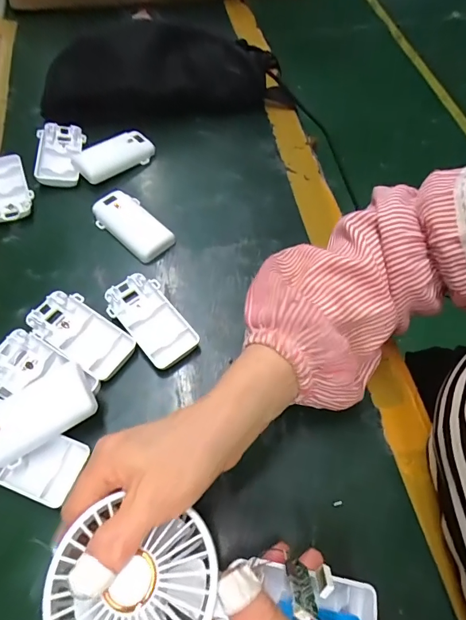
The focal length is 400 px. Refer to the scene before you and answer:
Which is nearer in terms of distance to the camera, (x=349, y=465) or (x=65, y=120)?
(x=349, y=465)

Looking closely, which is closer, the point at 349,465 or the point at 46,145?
the point at 349,465

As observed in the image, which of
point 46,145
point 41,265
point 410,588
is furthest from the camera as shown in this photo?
point 46,145

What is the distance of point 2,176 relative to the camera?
44.2 cm

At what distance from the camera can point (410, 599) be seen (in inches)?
10.53

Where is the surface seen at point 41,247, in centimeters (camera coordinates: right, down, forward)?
(-19.7, -6.4, 40.7)

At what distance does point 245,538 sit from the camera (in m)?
0.291

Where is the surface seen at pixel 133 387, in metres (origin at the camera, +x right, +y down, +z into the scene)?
(-0.084, 0.066, 0.334)

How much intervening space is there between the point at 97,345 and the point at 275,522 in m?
0.203

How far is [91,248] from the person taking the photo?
0.415 metres

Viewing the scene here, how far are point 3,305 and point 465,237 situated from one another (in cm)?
38.3

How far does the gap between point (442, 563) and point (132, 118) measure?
21.81 inches

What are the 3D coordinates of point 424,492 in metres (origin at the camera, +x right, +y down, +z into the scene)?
(0.146, 0.139, 0.300)

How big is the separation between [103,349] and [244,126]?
35.1 cm

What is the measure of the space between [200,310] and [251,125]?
0.941 ft

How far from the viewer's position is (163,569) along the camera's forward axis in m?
0.203

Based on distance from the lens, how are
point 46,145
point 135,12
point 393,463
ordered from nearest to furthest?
1. point 393,463
2. point 46,145
3. point 135,12

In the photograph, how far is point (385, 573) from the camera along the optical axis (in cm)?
27.5

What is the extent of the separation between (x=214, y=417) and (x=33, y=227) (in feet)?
1.039

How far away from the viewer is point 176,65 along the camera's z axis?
19.96 inches

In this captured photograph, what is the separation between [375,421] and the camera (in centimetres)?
33.0

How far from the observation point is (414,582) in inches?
10.70
